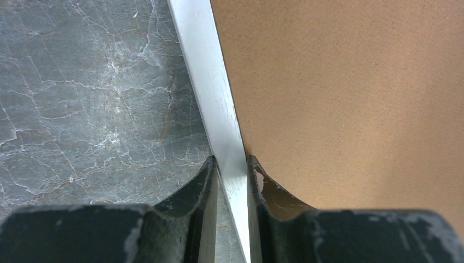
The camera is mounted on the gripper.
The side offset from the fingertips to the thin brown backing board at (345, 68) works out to 7 centimetres to the right.
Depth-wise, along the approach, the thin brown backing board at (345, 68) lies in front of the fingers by 4 centimetres.
